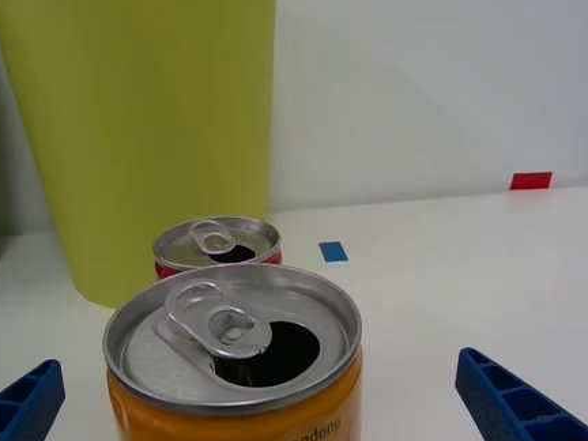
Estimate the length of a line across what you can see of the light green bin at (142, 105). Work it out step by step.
Real size ≈ 17.0 cm
Edge pixels: (29, 139), (272, 69)
Size in the image = √((272 - 29)² + (139 - 69)²) = 253 px
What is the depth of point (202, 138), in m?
0.335
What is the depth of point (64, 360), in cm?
32.3
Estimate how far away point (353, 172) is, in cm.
53.9
